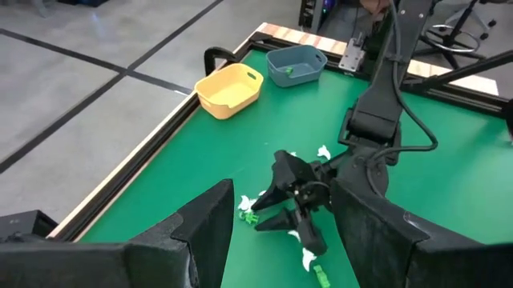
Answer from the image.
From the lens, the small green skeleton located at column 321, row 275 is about 40.9cm away.
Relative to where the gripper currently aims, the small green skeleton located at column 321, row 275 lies 8.8cm to the right and 27.6cm down.
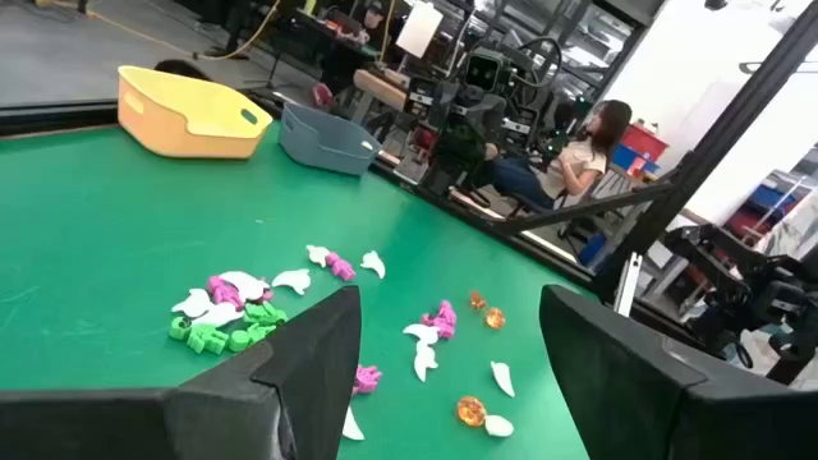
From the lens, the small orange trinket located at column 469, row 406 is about 33.8cm away.
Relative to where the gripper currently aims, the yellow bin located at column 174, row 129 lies 26.4cm to the left and 1.1cm up.
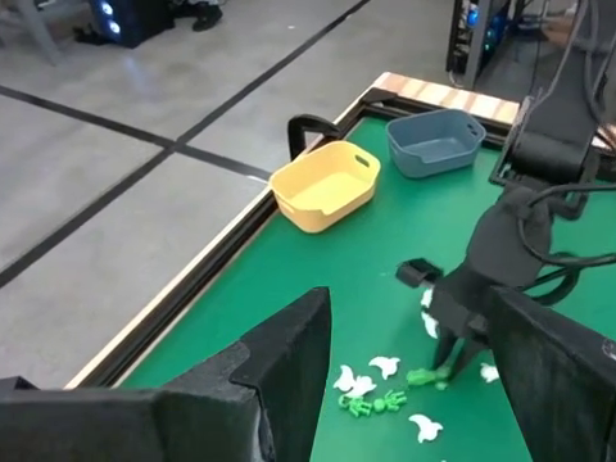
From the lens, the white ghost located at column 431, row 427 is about 43.1cm away.
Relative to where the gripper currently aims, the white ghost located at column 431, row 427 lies 5.2cm to the right and 27.9cm down.
